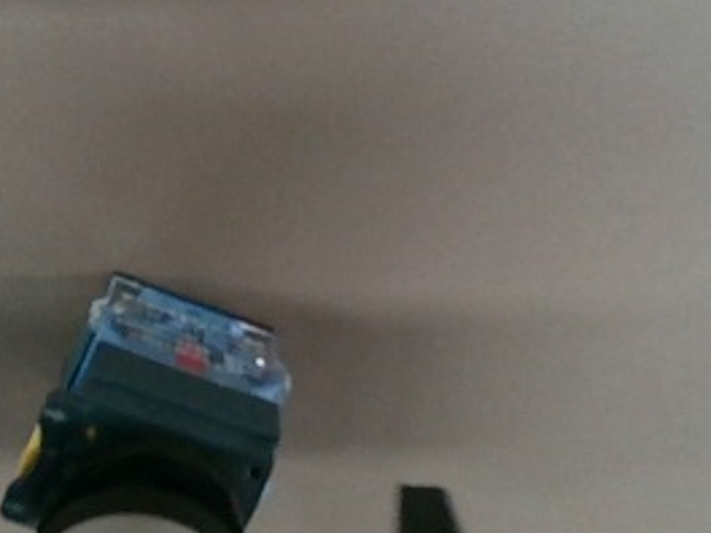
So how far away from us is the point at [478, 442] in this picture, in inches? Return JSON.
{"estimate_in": 8.3}

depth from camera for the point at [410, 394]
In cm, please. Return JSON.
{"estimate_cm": 20.4}

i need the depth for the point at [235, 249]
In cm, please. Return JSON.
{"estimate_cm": 18.7}

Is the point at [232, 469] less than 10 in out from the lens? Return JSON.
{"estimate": true}

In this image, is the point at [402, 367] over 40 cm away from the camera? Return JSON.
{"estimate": false}

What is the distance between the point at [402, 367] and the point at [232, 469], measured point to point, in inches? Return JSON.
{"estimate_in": 2.1}

